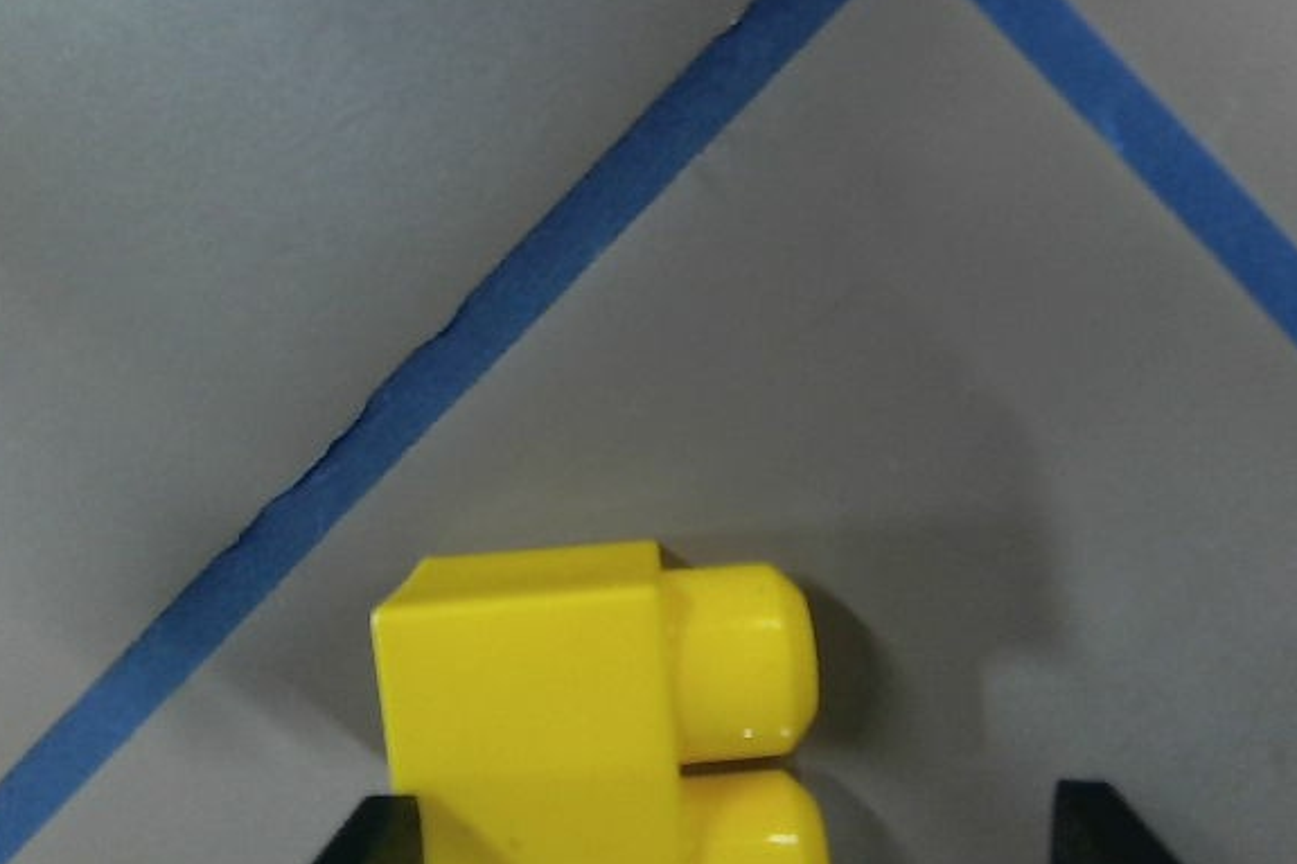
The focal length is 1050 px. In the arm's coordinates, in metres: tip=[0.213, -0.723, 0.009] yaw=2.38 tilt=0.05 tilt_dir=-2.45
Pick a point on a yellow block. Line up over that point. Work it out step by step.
Yellow block: at (589, 750)
Where the gripper would land: (741, 801)
Gap right in the picture ≈ -0.021 m
Gap up in the picture ≈ 0.017 m
Picture right, in the arm's axes = (cos(yaw), sin(yaw)) = (cos(2.38), sin(2.38)) = (-0.724, 0.690)
Picture up, in the arm's axes = (-sin(yaw), cos(yaw)) = (-0.690, -0.724)
Move = gap right × picture right + gap up × picture up = -0.021 × (-0.724, 0.690) + 0.017 × (-0.690, -0.724) = (0.003, -0.027) m
New position = tip + move = (0.213, -0.723) + (0.003, -0.027) = (0.216, -0.750) m
Distance to move = √(0.003² + (-0.027)²) = 0.027 m
Lined up already (within 0.02 m)? 0.027 ≥ 0.02, so no
